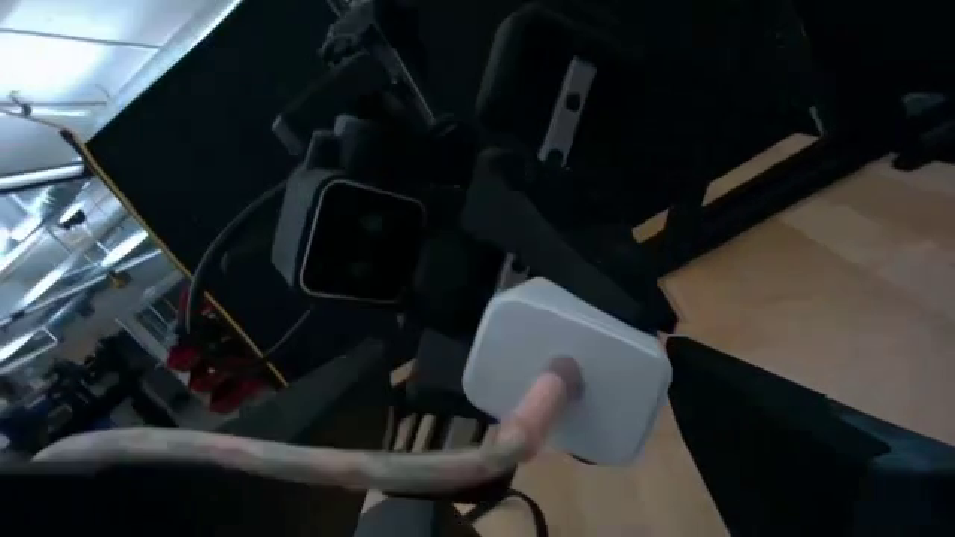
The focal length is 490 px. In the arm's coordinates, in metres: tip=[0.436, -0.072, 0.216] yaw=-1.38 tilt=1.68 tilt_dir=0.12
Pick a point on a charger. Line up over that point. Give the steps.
Charger: pixel (567, 375)
Going straight down, the gripper lands at: (525, 357)
Offset right in the picture ≈ 0.006 m
Offset up in the picture ≈ -0.009 m
Picture right, in the arm's axes = (cos(yaw), sin(yaw)) = (cos(-1.38), sin(-1.38)) = (0.190, -0.982)
Picture up, in the arm's axes = (-sin(yaw), cos(yaw)) = (0.982, 0.190)
Move = offset right × picture right + offset up × picture up = 0.006 × (0.190, -0.982) + (-0.009) × (0.982, 0.190) = (-0.008, -0.008) m
Target = tip + move = (0.436, -0.072) + (-0.008, -0.008) = (0.428, -0.080) m
Length of the move = √((-0.008)² + (-0.008)²) = 0.011 m
Lined up to begin with (within 0.02 m)? 0.011 < 0.02, so yes
